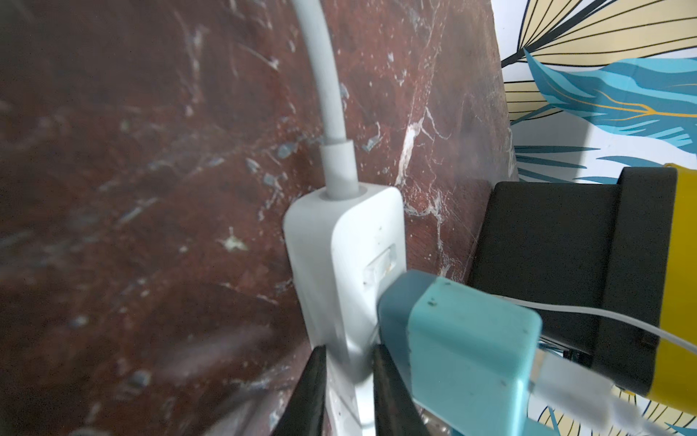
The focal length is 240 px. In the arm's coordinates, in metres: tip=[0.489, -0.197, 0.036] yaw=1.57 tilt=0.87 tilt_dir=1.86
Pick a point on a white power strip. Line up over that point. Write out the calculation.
White power strip: at (345, 237)
Going straight down, the gripper lands at: (347, 355)
Error right in the picture: about -0.007 m
Error up in the picture: about 0.049 m
Picture right, in the arm's axes = (cos(yaw), sin(yaw)) = (cos(1.57), sin(1.57)) = (0.001, 1.000)
Picture up, in the arm's axes = (-sin(yaw), cos(yaw)) = (-1.000, 0.001)
Move = error right * picture right + error up * picture up = -0.007 * (0.001, 1.000) + 0.049 * (-1.000, 0.001) = (-0.049, -0.007) m
New position = tip + move = (0.489, -0.197) + (-0.049, -0.007) = (0.440, -0.204) m
Length of the move = sqrt((-0.049)^2 + (-0.007)^2) = 0.049 m
Lined up to begin with (within 0.02 m)? 0.049 >= 0.02, so no
